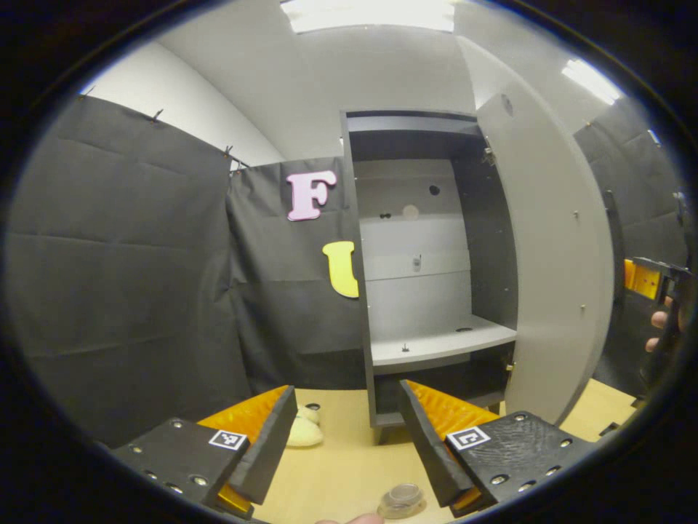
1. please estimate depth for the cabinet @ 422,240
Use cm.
78 cm
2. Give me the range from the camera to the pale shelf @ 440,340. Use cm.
54 cm
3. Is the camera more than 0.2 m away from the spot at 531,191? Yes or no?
Yes
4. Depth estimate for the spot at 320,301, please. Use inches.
45 in
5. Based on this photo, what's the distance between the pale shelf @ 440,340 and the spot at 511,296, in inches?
9 in
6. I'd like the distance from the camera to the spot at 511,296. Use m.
0.51 m
